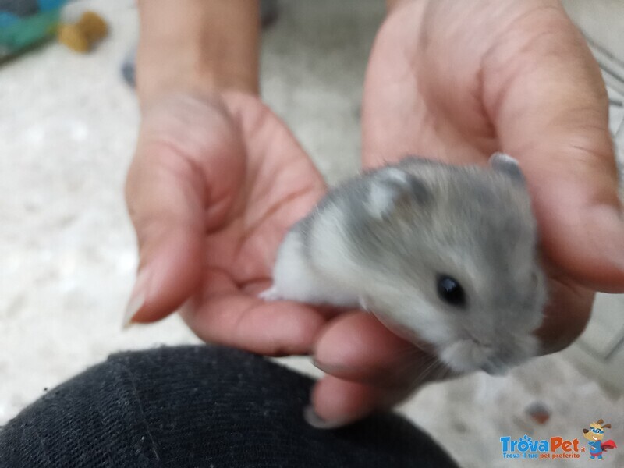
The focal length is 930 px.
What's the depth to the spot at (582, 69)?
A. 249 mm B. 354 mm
A. 249 mm
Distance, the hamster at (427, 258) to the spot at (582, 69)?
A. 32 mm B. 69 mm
B. 69 mm
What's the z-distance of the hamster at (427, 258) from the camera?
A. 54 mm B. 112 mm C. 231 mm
C. 231 mm
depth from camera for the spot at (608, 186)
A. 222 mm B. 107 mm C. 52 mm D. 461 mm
A. 222 mm
